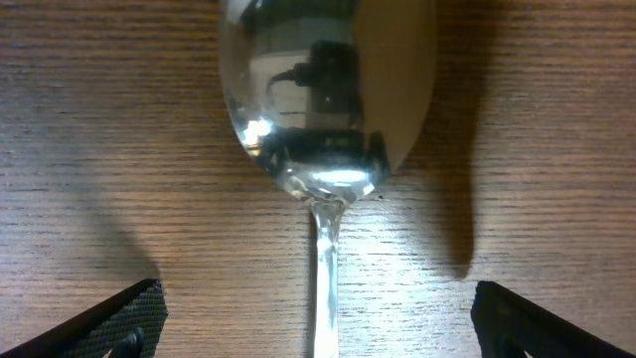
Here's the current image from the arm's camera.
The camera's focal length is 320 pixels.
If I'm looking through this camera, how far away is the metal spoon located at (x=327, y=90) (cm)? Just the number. 6.2
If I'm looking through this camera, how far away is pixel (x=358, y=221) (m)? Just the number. 0.090
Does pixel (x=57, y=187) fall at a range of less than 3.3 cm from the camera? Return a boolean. false
